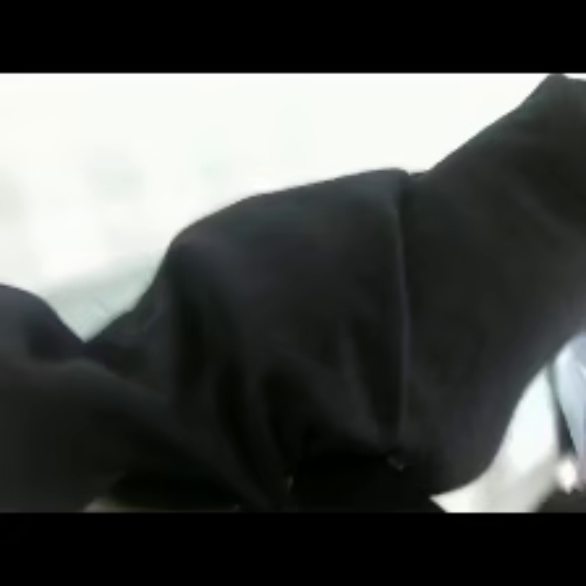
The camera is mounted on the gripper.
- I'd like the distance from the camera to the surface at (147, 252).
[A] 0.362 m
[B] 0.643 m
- A
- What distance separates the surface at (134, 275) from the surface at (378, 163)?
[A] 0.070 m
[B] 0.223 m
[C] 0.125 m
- B
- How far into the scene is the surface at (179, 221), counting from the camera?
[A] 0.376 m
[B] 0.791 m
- A
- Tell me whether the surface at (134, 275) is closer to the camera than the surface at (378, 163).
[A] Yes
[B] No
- A
